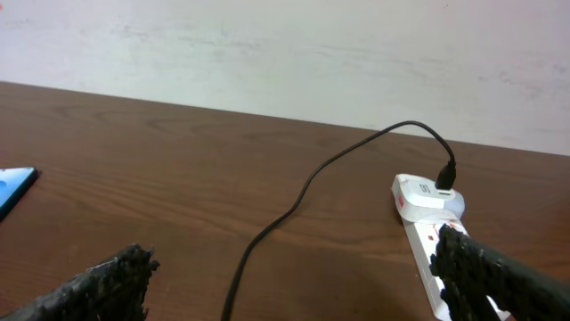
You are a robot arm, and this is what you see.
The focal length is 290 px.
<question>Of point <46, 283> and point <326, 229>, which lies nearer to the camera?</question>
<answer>Point <46, 283></answer>
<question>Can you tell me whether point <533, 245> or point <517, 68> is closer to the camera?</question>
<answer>Point <533, 245></answer>
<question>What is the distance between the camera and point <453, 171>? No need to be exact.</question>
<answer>Around 325 mm</answer>
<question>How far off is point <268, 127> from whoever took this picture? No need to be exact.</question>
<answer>Around 576 mm</answer>
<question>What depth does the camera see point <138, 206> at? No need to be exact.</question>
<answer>Around 355 mm</answer>
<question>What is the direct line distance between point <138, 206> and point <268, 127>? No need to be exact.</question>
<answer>Around 293 mm</answer>
